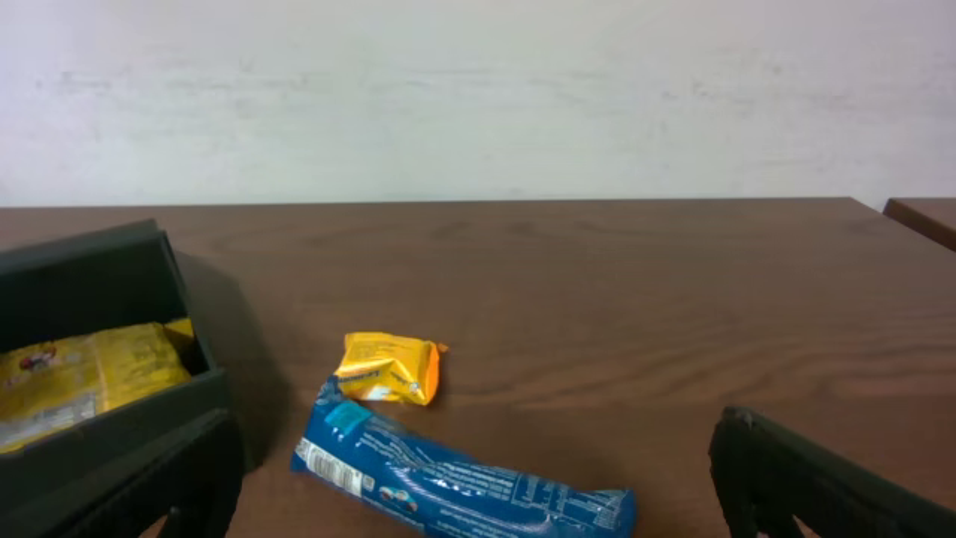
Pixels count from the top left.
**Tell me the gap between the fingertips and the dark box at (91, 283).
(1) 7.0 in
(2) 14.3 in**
2

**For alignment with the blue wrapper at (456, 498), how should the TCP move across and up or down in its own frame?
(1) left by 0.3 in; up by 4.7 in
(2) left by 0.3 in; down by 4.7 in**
2

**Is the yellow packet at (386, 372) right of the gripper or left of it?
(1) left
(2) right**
1

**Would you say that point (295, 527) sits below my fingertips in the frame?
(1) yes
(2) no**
1

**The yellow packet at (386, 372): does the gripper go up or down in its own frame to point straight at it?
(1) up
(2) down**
2

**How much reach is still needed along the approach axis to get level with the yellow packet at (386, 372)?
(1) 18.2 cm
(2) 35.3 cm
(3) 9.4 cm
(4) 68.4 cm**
1

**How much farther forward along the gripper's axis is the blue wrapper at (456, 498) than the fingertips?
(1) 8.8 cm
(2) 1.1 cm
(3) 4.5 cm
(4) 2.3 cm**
1

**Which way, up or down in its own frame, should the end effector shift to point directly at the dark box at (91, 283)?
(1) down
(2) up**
1

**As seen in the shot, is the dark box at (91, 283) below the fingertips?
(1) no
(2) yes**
1

